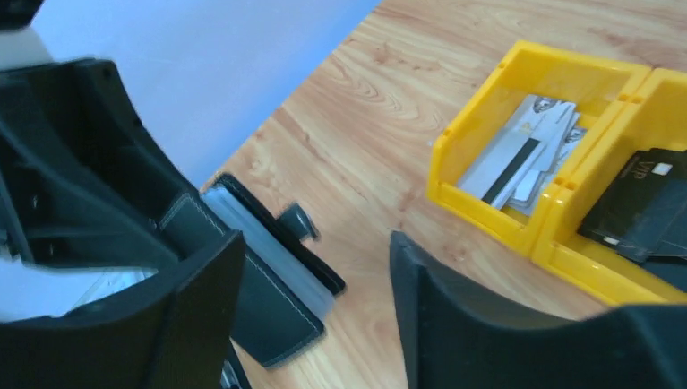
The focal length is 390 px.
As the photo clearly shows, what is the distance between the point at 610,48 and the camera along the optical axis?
0.425 m

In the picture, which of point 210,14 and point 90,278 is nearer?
point 210,14

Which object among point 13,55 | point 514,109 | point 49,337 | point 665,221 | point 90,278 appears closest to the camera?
point 49,337

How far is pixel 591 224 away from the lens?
1.128ft

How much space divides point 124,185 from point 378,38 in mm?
494

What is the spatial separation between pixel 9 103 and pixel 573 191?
14.03 inches

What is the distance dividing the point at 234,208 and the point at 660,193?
0.346 m

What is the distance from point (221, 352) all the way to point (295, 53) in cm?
62.3

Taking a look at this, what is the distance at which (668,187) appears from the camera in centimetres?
32.7

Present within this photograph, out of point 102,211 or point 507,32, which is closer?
point 102,211

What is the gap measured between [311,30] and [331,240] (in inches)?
15.06

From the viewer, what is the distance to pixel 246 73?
24.88 inches

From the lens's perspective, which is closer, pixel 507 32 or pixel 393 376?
pixel 393 376

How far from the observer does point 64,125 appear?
207 mm

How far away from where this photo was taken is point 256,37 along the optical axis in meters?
0.611

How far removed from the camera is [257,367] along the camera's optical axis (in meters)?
0.452

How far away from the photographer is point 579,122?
398 millimetres

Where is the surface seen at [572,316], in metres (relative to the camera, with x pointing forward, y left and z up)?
(0.332, -0.195, -0.104)

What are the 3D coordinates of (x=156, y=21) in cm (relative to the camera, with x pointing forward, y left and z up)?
(52.2, 26.0, 24.0)

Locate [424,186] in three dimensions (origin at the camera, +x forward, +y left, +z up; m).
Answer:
(0.457, -0.094, 0.009)

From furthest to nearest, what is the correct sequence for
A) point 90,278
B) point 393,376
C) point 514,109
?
1. point 90,278
2. point 514,109
3. point 393,376

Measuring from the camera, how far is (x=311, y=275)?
22.3cm

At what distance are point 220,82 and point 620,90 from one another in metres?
0.530
